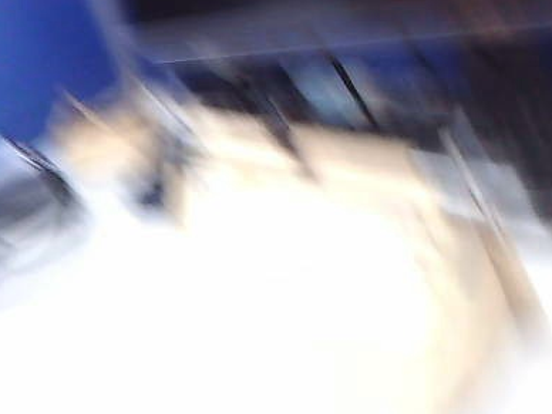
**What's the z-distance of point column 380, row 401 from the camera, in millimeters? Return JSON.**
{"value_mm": 324}

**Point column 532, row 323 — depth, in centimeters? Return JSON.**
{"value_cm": 38.6}

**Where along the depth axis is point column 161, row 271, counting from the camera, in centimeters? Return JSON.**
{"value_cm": 53.6}

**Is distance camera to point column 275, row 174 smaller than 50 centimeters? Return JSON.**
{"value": true}

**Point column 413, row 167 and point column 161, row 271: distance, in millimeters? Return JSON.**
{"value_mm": 293}

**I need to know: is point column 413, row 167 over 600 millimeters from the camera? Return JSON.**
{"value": false}

